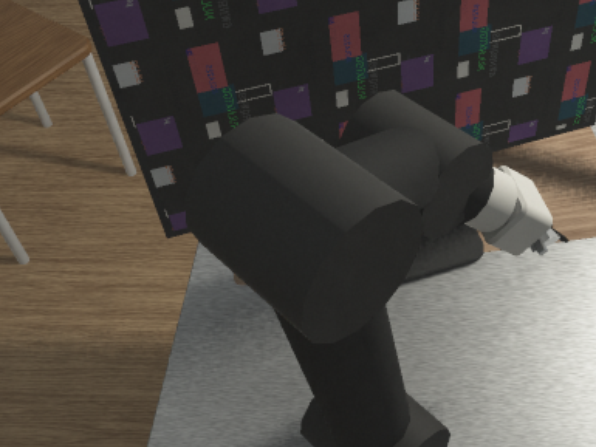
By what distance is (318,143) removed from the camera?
1.539 feet

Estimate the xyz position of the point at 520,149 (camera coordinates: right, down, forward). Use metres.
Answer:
(0.343, -0.114, 1.166)

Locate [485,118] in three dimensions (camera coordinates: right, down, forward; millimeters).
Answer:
(235, -132, 953)

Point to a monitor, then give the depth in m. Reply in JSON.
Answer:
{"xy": [373, 20], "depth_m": 0.803}

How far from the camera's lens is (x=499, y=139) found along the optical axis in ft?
3.247

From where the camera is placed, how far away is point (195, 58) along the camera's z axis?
78.6 centimetres

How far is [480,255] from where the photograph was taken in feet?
3.401

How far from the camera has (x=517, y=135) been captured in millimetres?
992

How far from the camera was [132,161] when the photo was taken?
225.8cm

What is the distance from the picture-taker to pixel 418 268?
1032 millimetres

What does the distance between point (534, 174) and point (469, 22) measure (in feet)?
1.210

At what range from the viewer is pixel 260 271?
44.2cm

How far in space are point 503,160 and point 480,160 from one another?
1.620ft

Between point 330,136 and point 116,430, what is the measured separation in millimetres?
1113
